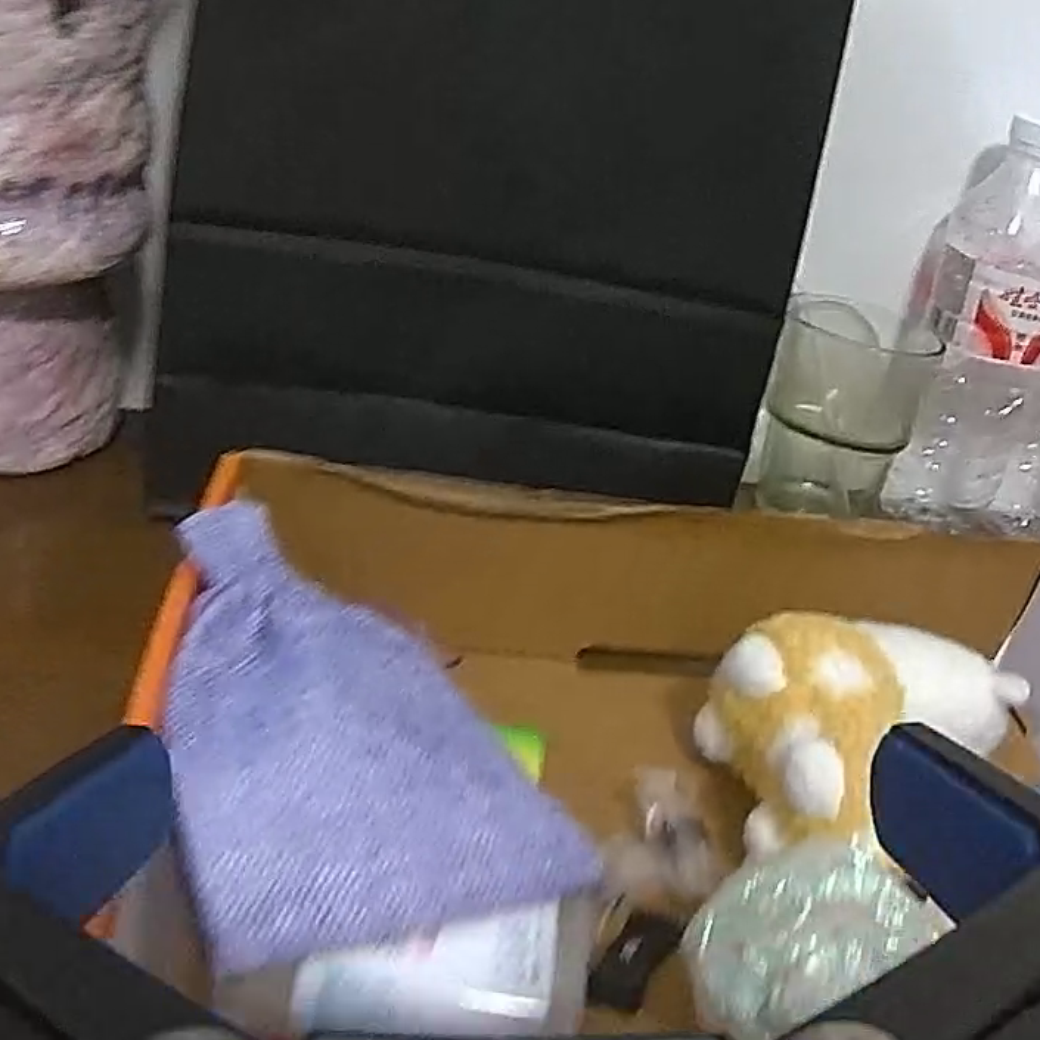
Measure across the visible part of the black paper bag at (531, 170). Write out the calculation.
Real span ~ 25.1 cm
Edges: (175, 112), (809, 216)
Span in pixels = sqrt((809 - 175)**2 + (216 - 112)**2) = 642 px
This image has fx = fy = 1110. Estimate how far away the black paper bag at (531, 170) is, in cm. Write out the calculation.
Distance = focal length * real span / span in pixels = 1110 * 25.1 / 642 = 43.4 cm
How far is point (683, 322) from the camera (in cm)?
44.2
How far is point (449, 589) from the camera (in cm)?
39.4
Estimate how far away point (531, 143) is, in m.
0.413
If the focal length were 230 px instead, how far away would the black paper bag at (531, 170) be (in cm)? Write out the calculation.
Distance = focal length * real span / span in pixels = 230 * 25.1 / 642 = 9.0 cm
